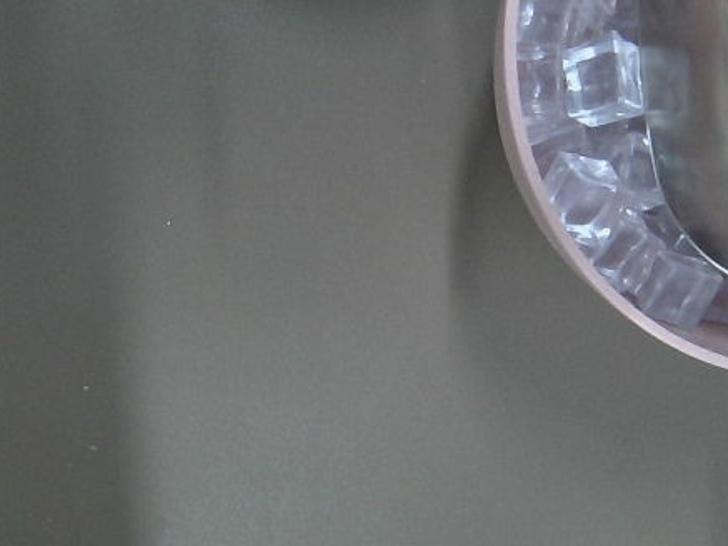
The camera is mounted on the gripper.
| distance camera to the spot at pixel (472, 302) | 32 centimetres. |
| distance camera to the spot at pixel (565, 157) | 26 centimetres. |
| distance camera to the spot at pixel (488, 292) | 32 centimetres. |
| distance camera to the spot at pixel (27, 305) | 30 centimetres. |
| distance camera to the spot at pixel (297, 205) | 31 centimetres. |
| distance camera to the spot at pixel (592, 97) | 26 centimetres. |
